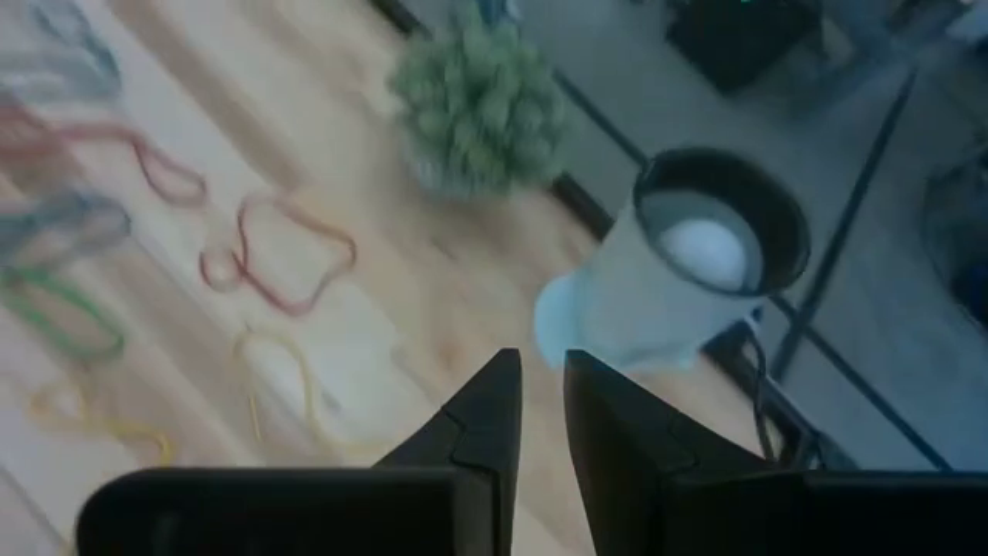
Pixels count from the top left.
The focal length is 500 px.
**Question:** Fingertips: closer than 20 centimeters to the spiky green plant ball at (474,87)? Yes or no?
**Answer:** No.

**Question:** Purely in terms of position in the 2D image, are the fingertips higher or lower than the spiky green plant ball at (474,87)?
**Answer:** Lower.

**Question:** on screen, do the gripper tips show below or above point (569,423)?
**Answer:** Above.

